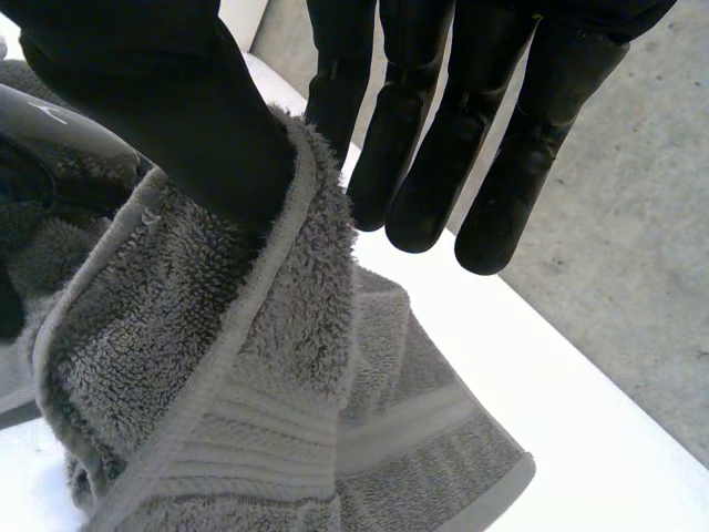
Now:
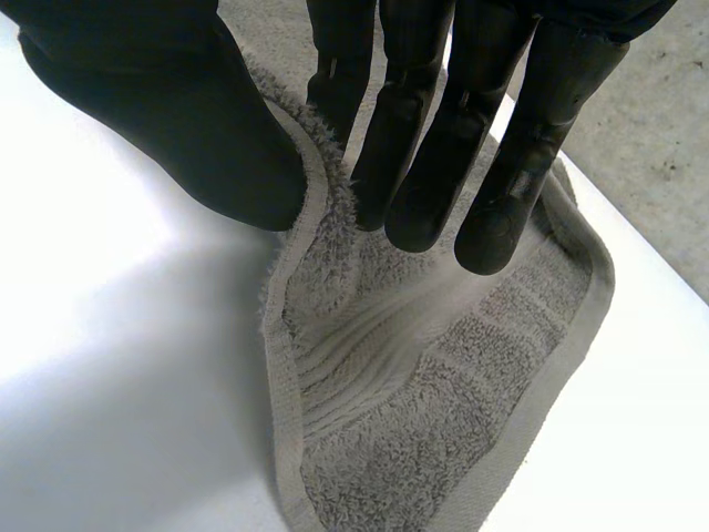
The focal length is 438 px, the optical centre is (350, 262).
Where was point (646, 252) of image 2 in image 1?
[551, 337]
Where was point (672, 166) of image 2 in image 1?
[559, 262]
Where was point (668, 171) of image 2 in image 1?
[557, 265]
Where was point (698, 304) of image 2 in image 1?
[600, 379]
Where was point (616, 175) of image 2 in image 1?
[518, 271]
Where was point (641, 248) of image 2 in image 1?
[546, 334]
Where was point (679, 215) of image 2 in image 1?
[573, 302]
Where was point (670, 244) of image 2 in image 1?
[571, 327]
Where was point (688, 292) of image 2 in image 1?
[591, 369]
